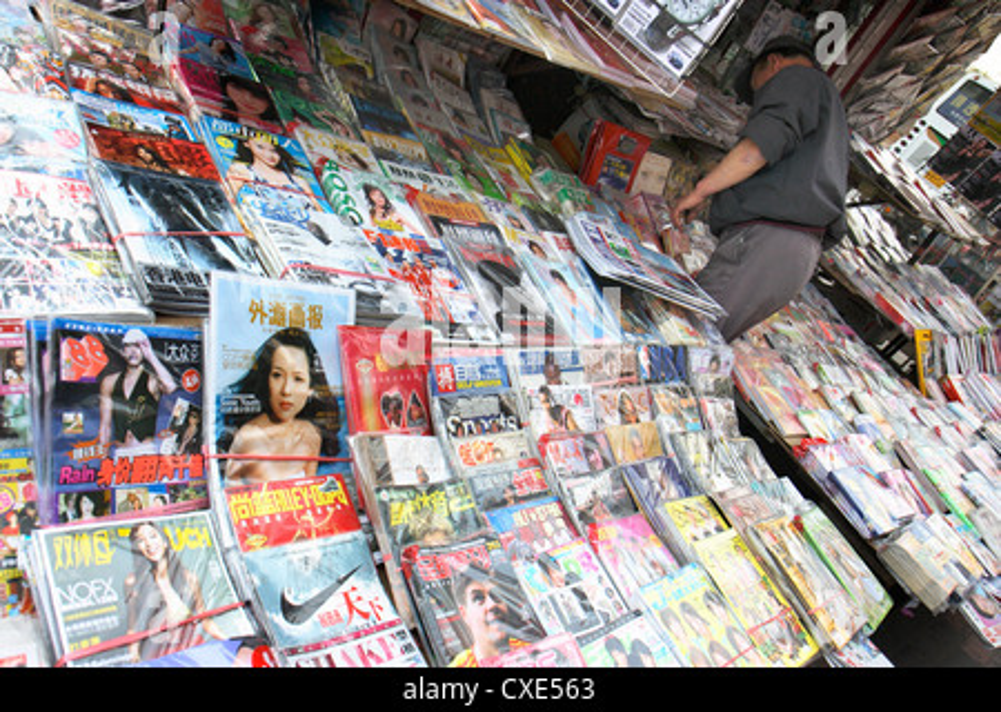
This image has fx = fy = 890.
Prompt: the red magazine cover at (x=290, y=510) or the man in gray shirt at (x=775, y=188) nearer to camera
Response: It looks like the red magazine cover is nearer.

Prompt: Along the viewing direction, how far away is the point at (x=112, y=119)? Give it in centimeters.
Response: Around 162.9cm.

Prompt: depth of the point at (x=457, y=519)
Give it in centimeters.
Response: Around 148.5cm.

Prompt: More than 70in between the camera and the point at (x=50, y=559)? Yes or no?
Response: No.

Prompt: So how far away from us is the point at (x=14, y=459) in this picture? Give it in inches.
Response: It's roughly 48.0in from the lens.

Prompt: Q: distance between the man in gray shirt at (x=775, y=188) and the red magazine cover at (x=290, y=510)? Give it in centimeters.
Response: About 180.6cm, straight-line.

